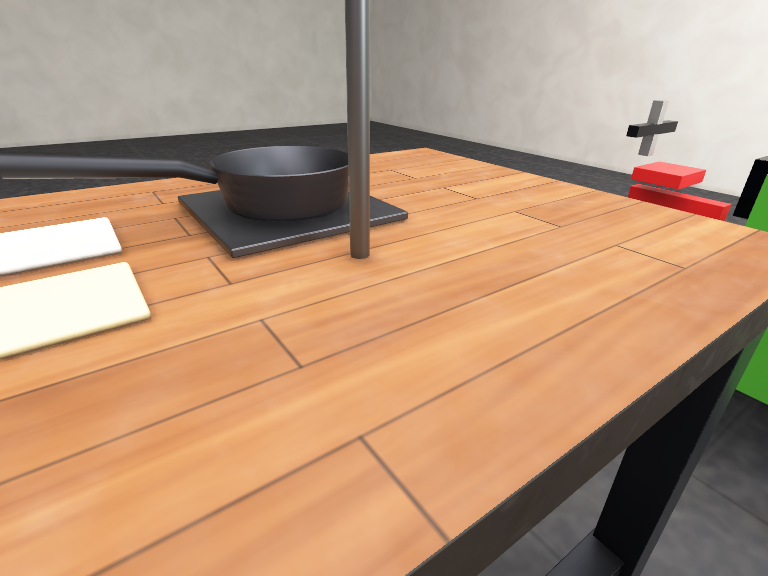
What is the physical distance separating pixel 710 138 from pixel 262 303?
446.5cm

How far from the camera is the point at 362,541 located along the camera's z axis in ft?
0.593

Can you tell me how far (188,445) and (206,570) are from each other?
0.226 ft

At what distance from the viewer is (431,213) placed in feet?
1.850

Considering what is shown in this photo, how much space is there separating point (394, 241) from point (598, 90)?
467.6 centimetres

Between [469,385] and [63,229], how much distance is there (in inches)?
18.29

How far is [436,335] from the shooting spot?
31.6 cm

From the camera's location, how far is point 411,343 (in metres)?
0.307

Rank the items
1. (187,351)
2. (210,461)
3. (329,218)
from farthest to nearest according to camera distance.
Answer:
(329,218)
(187,351)
(210,461)

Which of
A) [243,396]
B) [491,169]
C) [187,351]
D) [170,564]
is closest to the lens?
[170,564]

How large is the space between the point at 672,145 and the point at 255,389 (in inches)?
182.05

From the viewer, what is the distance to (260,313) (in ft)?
1.112

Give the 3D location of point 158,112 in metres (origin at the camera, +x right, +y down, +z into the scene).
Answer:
(-2.885, -2.245, 5.552)

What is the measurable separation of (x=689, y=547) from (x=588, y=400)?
41.12 inches

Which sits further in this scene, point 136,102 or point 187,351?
point 136,102

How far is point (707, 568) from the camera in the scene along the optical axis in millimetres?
932

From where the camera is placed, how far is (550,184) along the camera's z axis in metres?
0.705

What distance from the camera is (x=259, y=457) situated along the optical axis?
21.8 centimetres

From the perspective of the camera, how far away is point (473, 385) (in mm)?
268

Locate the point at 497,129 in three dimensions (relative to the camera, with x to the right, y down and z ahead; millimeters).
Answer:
(1390, -1941, 5316)

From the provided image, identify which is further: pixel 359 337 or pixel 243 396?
pixel 359 337

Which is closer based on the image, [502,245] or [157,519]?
[157,519]

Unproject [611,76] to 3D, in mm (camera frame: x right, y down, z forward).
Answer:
(2146, -1995, 4095)
